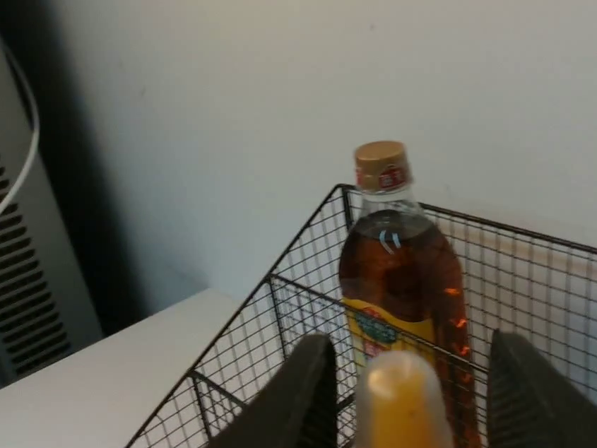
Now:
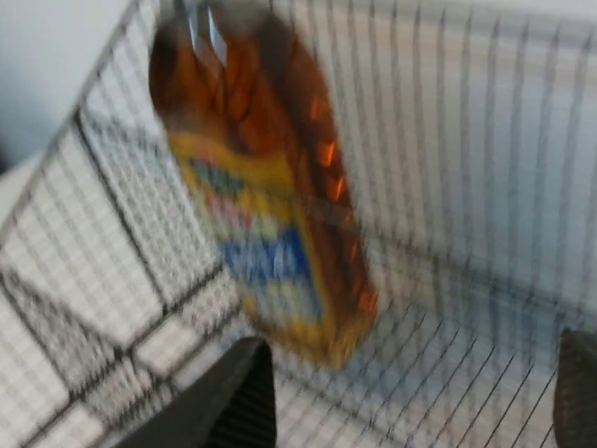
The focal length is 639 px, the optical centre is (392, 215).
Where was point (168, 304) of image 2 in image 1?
hidden
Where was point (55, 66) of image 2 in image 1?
[215, 227]
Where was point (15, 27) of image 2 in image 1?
[191, 195]
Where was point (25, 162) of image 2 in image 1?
[161, 301]
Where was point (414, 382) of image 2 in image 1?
out of view
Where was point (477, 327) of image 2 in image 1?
out of view
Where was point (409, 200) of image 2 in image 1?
hidden
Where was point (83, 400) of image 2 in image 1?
out of view
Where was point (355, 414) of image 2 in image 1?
out of view
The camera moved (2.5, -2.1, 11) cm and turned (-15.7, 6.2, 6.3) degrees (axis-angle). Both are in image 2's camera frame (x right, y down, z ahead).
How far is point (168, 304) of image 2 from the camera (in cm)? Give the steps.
In image 1: hidden, so can't triangulate
Estimated depth ≈ 55.2 cm
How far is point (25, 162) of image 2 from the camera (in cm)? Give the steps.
In image 1: (161, 301)
Lens distortion: small
Corrected for the turn = (161, 301) rotated by (15.7, -6.2, -6.3) degrees = (82, 155)
Shift in x = 82 - 25 = 57 px
Pixels from centre = 82 - 392 = -310 px
Depth = (focal length × move right - pixels from centre × move ahead) / shift = (639 × 2.5 - (-310) × 11) / 57 = (1597.5 - (-3410)) / 57 = 5007.5 / 57 = 87.9 cm
